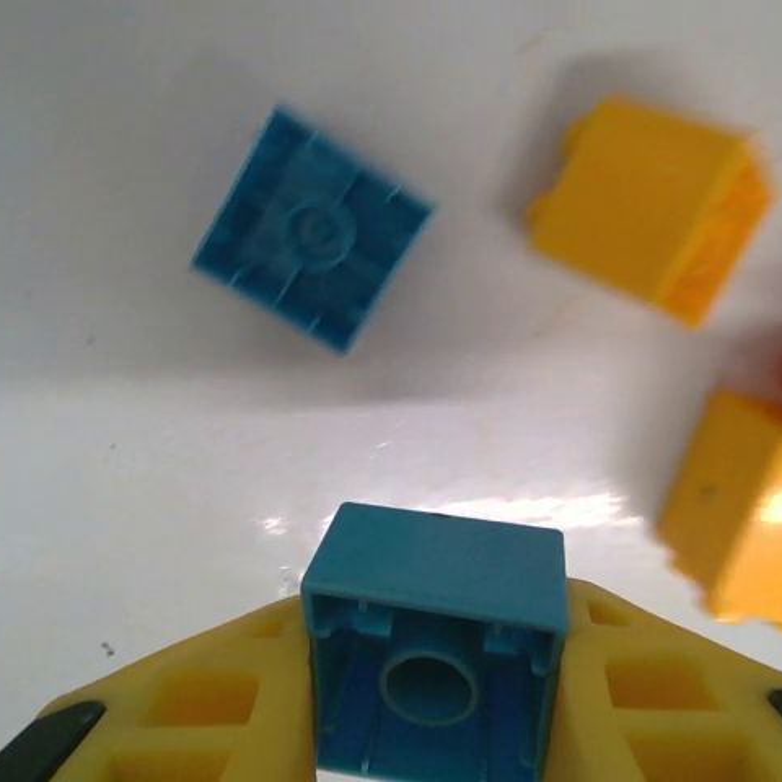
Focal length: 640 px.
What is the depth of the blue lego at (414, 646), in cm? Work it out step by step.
Physical size ≈ 2.9 cm
Opposite edges: (309, 633), (557, 665)
Size in pixels = √((557 - 309)² + (665 - 633)²) = 250 px
Depth = focal length · physical size / size in pixels = 640 · 2.9 / 250 = 7.4 cm
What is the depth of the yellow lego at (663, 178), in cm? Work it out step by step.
Physical size ≈ 3.0 cm
Opposite edges: (611, 283), (693, 120)
Size in pixels = √((693 - 611)² + (283 - 120)²) = 182 px
Depth = focal length · physical size / size in pixels = 640 · 3.0 / 182 = 10.5 cm
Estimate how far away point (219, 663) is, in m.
0.072
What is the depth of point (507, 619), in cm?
7.1
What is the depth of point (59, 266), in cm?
13.3
